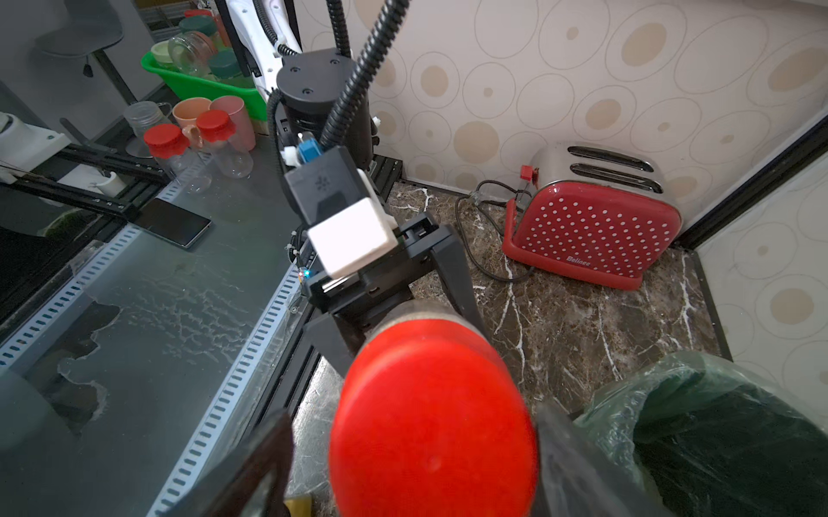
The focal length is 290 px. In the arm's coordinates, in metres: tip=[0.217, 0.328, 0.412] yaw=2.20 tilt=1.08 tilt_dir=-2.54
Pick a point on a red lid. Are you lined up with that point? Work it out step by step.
Red lid: pixel (433, 429)
Where the gripper would land, going straight down: (414, 421)
Error right in the picture ≈ 0.003 m
Error up in the picture ≈ -0.004 m
Picture right, in the arm's axes = (cos(yaw), sin(yaw)) = (cos(2.20), sin(2.20)) = (-0.589, 0.808)
Picture up, in the arm's axes = (-sin(yaw), cos(yaw)) = (-0.808, -0.589)
Move = error right × picture right + error up × picture up = 0.003 × (-0.589, 0.808) + (-0.004) × (-0.808, -0.589) = (0.001, 0.005) m
New position = tip + move = (0.217, 0.328) + (0.001, 0.005) = (0.218, 0.333) m
Length of the move = √(0.001² + 0.005²) = 0.005 m
Lined up (within 0.02 m)? 0.005 < 0.02, so yes
